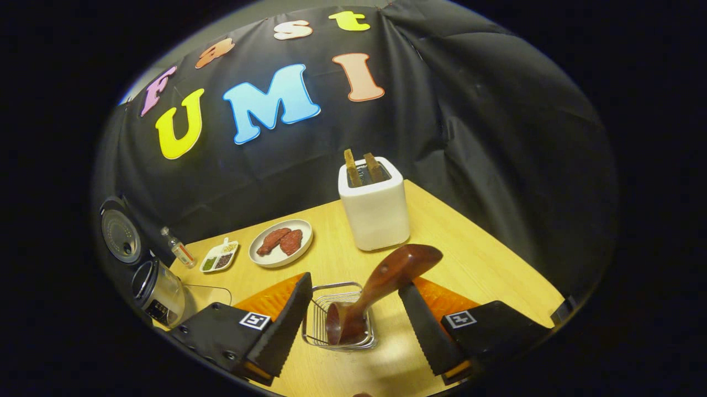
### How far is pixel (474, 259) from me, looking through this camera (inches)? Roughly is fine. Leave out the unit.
10

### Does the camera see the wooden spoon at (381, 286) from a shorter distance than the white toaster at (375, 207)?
yes

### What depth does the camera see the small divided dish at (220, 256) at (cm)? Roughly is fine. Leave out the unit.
44

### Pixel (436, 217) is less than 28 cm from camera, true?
no

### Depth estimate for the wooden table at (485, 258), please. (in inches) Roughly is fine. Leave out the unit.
10

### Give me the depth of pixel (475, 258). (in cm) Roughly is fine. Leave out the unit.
25

